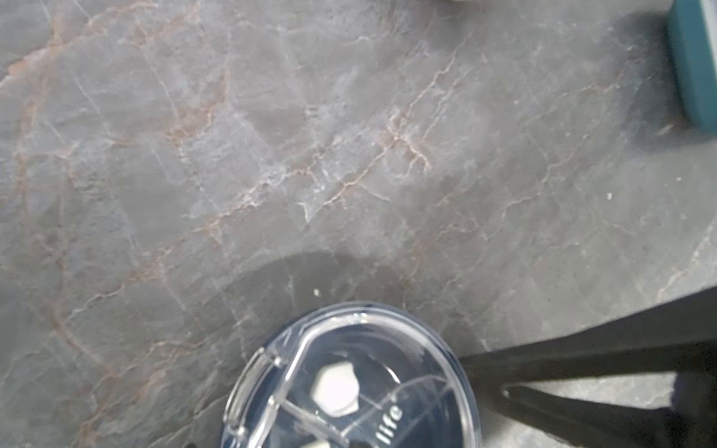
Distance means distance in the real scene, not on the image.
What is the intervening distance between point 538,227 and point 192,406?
0.455 ft

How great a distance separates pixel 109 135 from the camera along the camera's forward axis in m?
0.097

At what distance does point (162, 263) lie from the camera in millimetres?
101

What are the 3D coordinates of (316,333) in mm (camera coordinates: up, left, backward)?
(-29, 12, -112)

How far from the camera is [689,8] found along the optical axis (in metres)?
0.206

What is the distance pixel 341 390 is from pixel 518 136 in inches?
4.45

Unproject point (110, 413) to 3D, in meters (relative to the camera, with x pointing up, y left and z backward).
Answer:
(-0.046, 0.063, -0.092)

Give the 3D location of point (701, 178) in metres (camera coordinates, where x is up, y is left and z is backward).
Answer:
(0.019, -0.155, -0.225)

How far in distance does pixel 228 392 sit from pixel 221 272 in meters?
0.031

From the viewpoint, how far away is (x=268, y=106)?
0.397ft

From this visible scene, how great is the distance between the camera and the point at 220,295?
109mm

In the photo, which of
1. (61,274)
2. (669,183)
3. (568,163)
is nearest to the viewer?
(61,274)

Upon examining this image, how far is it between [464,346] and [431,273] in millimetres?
27

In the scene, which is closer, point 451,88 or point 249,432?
point 249,432

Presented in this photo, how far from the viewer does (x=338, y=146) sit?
0.132 m

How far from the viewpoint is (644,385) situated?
192 millimetres

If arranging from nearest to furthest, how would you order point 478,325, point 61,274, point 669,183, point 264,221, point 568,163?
point 61,274 < point 264,221 < point 478,325 < point 568,163 < point 669,183

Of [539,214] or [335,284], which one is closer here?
[335,284]

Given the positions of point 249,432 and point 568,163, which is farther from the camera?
point 568,163

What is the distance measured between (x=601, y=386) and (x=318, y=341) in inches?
4.99

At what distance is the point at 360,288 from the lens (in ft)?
0.430

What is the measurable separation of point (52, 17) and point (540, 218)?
6.88 inches

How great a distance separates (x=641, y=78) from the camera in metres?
0.211
